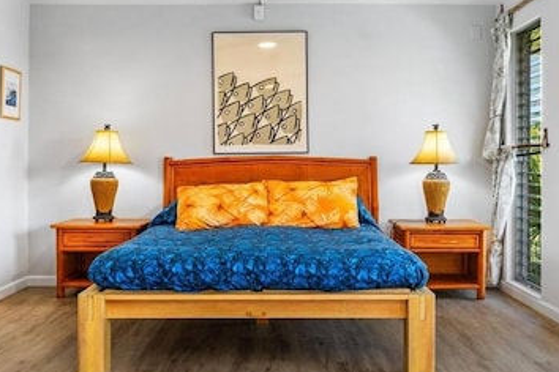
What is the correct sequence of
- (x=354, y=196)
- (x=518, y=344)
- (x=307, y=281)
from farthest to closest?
(x=354, y=196), (x=518, y=344), (x=307, y=281)

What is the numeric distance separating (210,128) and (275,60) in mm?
822

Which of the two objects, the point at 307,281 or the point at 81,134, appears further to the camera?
the point at 81,134

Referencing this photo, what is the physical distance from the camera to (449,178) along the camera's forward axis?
17.0 ft

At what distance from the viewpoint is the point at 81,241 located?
4.61m

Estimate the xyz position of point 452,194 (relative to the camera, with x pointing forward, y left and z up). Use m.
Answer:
(5.24, -1.49, -0.07)

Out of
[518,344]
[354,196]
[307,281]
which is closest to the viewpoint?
[307,281]

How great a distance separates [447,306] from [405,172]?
1.21 metres

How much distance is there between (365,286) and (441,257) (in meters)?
2.15

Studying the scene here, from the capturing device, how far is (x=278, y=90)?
5148 mm

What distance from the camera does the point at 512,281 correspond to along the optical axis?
4987mm

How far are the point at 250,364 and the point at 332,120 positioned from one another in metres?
2.54

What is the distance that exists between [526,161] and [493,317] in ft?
4.43

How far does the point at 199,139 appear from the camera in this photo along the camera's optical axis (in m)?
5.16

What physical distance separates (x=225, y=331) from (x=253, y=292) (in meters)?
0.88

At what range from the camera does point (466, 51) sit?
5183mm

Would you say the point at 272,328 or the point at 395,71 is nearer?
the point at 272,328

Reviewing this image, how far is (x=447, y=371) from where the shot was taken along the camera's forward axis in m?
3.21

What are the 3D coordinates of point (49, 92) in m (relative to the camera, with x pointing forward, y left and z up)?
(5.10, 2.04, 0.83)

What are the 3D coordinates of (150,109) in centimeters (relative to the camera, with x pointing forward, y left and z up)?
(513, 114, 68)

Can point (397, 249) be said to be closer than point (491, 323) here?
Yes

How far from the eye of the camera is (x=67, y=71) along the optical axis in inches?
201

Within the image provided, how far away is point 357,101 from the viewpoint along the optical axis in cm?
518
